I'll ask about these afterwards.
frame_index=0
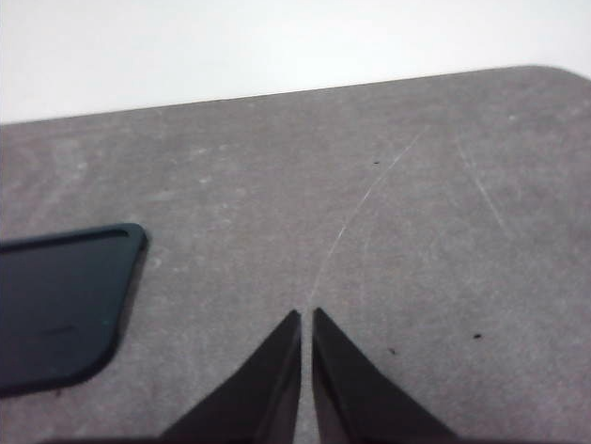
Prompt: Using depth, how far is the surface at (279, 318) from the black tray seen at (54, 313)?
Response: 160 mm.

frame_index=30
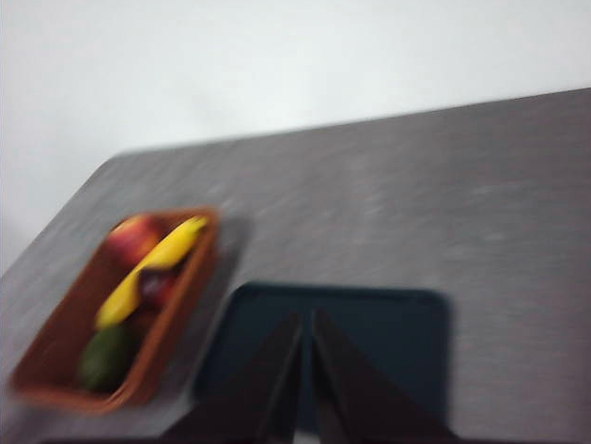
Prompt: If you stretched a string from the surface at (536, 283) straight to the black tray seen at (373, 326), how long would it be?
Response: 167 mm.

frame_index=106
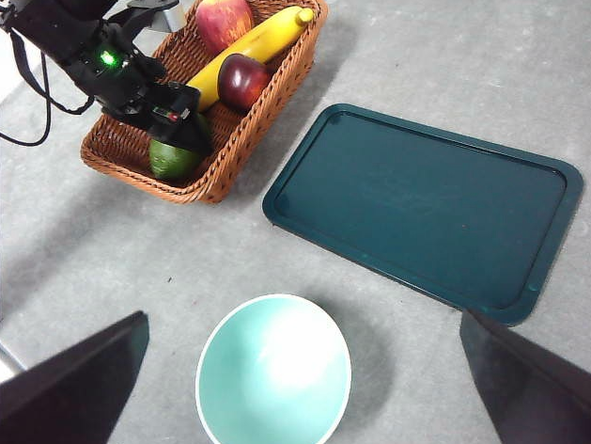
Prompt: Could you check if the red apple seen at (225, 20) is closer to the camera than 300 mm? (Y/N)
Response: N.

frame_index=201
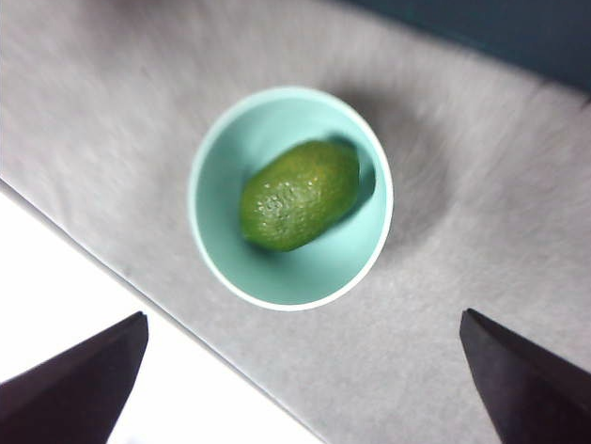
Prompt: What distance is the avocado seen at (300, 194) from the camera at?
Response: 238 mm.

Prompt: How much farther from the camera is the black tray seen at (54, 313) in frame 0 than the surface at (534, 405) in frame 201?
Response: 214 mm.

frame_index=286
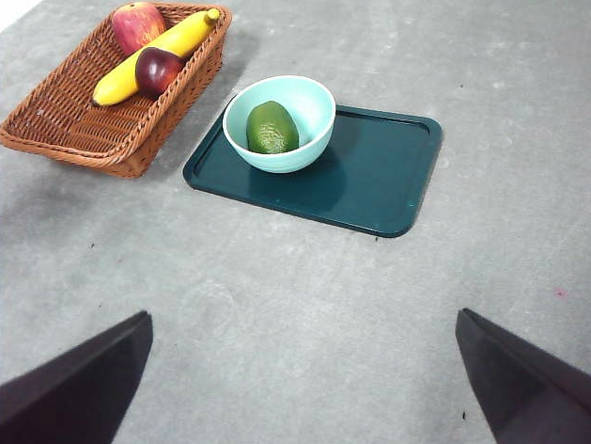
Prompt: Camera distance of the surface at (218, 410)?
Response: 345 mm.

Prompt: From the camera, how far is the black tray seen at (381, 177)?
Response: 449 mm.

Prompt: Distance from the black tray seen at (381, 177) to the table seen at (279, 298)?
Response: 169 mm.

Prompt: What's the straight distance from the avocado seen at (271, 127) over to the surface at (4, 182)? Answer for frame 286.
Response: 359 mm.

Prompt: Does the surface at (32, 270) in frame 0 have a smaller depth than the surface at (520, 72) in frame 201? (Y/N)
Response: N.

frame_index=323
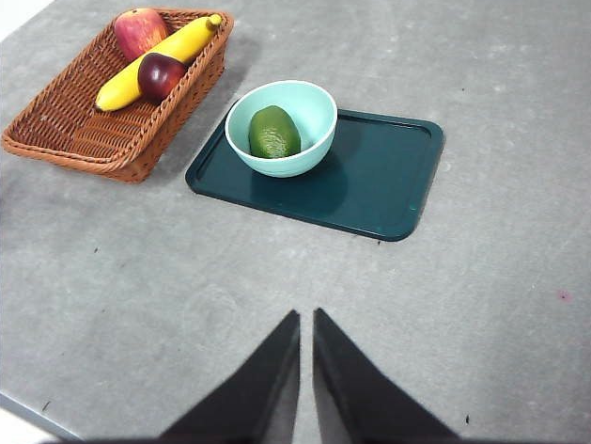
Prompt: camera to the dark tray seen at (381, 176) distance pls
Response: 454 mm.

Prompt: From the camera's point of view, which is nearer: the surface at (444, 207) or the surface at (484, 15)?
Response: The surface at (444, 207).

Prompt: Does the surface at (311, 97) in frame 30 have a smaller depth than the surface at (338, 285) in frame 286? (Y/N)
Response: N.

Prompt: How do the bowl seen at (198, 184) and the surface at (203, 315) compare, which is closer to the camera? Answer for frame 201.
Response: The bowl seen at (198, 184).

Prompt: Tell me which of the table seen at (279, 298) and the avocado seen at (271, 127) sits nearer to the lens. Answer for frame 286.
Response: The table.

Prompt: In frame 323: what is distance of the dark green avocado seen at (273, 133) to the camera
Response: 453 mm.

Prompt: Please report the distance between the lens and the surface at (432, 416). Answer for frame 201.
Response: 256 mm.

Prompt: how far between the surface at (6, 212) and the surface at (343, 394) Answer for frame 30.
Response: 1213 mm.

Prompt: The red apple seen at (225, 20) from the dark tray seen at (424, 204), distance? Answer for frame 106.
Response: 325 mm.

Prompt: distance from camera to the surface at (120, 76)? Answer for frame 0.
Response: 659 mm.

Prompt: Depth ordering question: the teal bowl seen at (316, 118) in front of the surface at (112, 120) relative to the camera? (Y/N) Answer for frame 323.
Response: Y.

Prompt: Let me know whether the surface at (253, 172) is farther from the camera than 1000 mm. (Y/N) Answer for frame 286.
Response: N.

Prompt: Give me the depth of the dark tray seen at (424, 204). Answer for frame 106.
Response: 400 mm.

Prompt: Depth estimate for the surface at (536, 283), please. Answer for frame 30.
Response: 420 mm.

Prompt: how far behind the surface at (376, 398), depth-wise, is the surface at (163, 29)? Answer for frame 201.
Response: 62 mm.

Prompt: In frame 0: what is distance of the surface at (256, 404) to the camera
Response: 75 mm.

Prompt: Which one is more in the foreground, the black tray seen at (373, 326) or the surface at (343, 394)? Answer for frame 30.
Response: The surface at (343, 394).

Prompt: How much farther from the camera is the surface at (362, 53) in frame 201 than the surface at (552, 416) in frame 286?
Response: 191 mm.

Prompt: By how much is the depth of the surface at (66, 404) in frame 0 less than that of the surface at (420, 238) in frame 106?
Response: 141 mm.

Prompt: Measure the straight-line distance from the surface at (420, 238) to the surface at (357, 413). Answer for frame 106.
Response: 159 mm.

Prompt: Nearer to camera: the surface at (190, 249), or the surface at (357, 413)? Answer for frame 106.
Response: The surface at (357, 413).

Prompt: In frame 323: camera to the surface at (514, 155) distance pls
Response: 443 mm.

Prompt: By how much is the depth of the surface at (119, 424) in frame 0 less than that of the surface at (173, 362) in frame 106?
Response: 173 mm.

